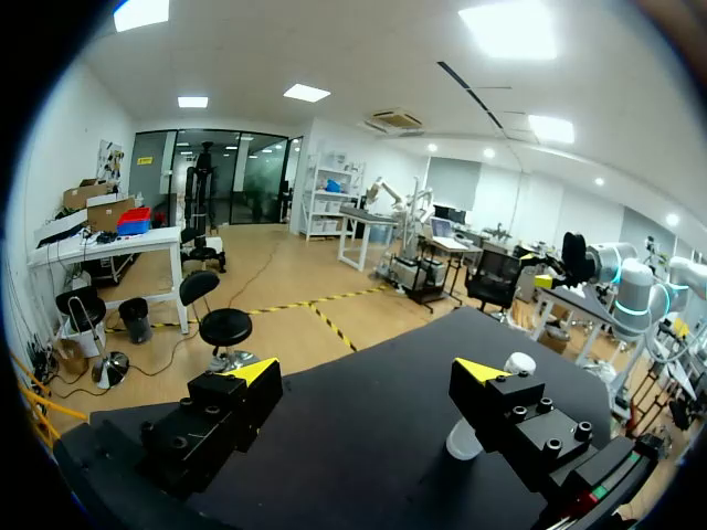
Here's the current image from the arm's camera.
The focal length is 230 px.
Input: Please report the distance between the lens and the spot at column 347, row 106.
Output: Approximately 273 cm.
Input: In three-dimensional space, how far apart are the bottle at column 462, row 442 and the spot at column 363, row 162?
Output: About 444 cm apart.
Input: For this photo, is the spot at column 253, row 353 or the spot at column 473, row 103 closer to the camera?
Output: Should be the spot at column 253, row 353.
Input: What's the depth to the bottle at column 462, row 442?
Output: Roughly 26 cm.
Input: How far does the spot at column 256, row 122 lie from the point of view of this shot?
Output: 363 cm.
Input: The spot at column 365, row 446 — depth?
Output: About 28 cm from the camera.
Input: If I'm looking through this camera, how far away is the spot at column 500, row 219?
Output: About 331 cm.
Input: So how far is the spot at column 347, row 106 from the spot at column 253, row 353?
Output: The distance is about 326 cm.
